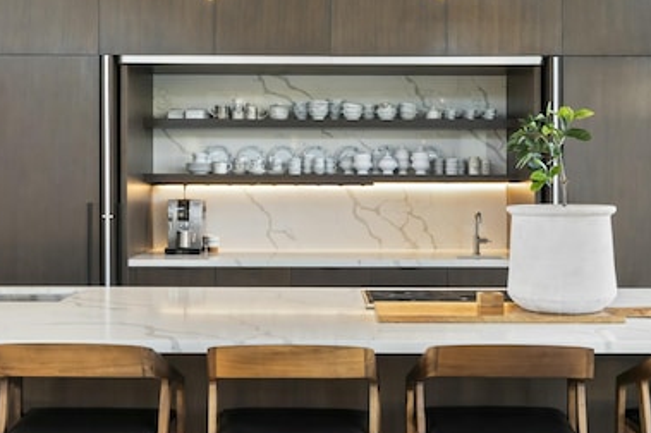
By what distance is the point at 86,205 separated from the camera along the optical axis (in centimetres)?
445

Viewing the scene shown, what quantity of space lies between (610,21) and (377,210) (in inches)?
61.8

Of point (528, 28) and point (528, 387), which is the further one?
point (528, 28)

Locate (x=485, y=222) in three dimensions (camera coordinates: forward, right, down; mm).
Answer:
(5112, 879, 31)

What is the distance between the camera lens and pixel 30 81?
4.42 metres

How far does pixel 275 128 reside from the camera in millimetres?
4743

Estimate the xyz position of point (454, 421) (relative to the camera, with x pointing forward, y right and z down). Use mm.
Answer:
(2470, 338, 538)

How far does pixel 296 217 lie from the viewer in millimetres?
5131

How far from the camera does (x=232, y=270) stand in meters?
4.52

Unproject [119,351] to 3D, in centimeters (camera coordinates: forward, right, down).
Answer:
(229, -51, 33)

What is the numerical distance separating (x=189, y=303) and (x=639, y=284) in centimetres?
246

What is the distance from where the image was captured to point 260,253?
4.91 m

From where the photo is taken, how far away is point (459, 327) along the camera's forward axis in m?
2.61

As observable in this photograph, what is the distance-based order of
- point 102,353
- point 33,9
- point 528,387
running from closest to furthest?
point 102,353
point 528,387
point 33,9

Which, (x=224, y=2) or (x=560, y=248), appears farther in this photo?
(x=224, y=2)

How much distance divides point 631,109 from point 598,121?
17 cm

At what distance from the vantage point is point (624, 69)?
4456 mm

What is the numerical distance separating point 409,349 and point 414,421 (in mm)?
202

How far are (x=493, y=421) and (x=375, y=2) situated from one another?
8.30 feet

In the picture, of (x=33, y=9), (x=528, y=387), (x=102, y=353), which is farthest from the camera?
(x=33, y=9)

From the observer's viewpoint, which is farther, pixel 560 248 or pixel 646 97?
pixel 646 97

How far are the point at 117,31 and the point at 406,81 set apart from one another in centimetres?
159

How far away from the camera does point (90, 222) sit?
4.45 meters
